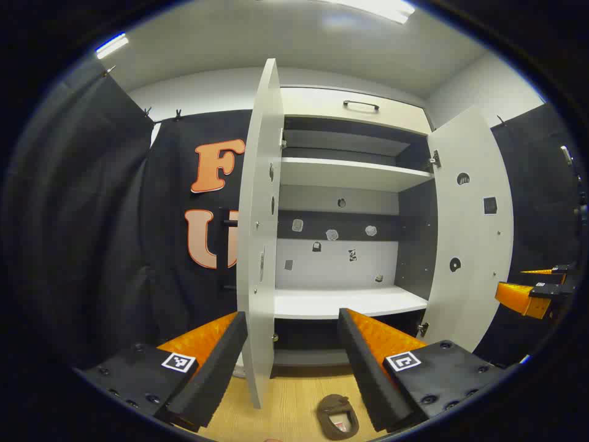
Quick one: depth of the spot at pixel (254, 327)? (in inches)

9.2 in

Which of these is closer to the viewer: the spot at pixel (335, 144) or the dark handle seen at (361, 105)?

The dark handle seen at (361, 105)

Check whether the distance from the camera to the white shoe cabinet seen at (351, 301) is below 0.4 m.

No

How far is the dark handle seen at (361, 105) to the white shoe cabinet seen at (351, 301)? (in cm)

72.6 cm

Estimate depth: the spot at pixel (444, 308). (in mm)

361 mm

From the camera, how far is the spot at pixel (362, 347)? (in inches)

3.4 in

